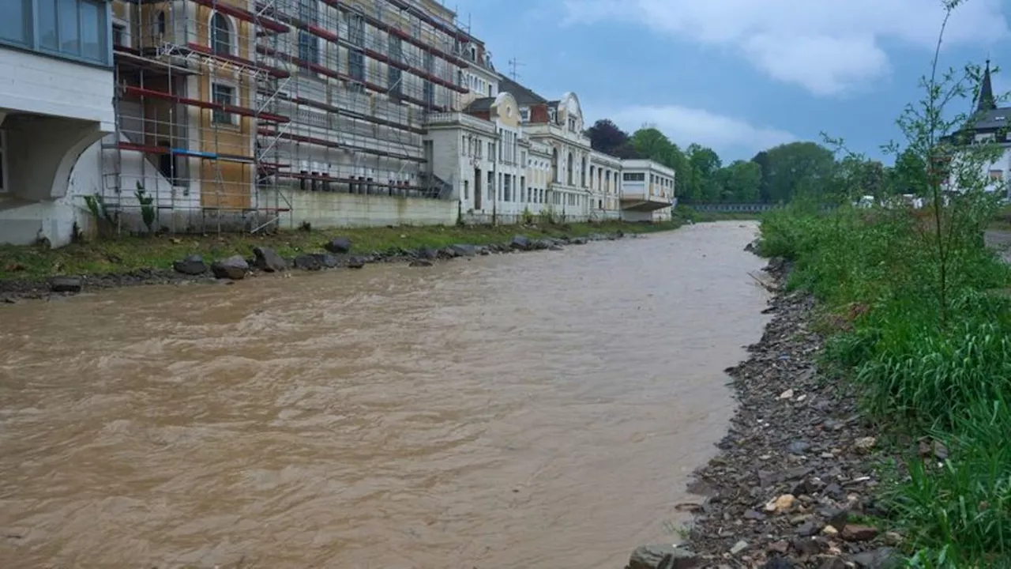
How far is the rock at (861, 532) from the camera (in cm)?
485.9
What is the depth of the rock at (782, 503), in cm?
580.1
